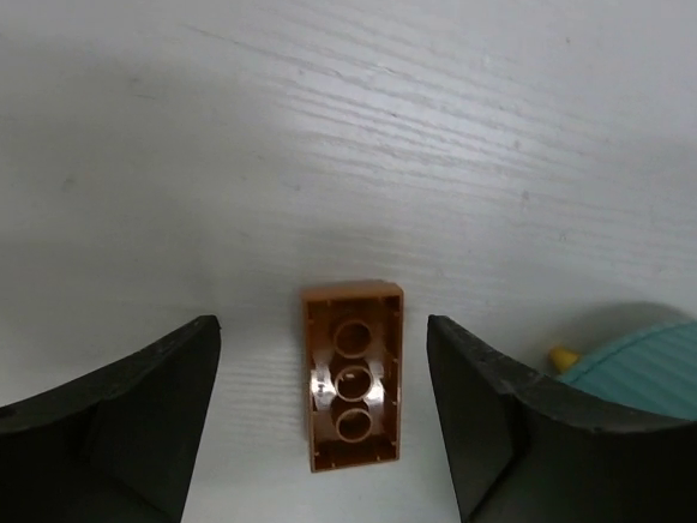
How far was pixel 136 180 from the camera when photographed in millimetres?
134

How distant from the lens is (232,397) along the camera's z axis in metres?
0.157

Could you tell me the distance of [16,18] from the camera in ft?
0.389

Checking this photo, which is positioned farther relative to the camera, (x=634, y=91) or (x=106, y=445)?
(x=634, y=91)

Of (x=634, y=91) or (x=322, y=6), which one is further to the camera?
(x=634, y=91)

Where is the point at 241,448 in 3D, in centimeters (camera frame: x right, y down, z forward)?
(-3.8, 6.6, 16.3)

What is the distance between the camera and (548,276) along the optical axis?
0.561 ft

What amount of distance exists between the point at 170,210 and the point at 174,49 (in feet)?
0.145

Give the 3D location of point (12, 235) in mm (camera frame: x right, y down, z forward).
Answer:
(-96, -7, 131)

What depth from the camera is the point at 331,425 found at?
162mm

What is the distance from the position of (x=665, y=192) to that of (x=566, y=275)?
0.046 meters

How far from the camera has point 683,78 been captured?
162mm

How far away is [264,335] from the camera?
15.4 cm

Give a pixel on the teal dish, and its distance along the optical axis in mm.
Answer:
(659, 364), 141 mm

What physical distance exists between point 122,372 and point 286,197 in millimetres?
70

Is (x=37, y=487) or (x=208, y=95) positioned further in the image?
(x=208, y=95)

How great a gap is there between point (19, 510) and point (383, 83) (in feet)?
0.428

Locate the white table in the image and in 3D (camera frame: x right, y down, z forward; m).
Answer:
(311, 124), at (-0.011, -0.041, 0.140)

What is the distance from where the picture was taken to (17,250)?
13.2 cm

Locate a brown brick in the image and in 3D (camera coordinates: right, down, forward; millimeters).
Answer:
(353, 376), at (2, 39, 157)
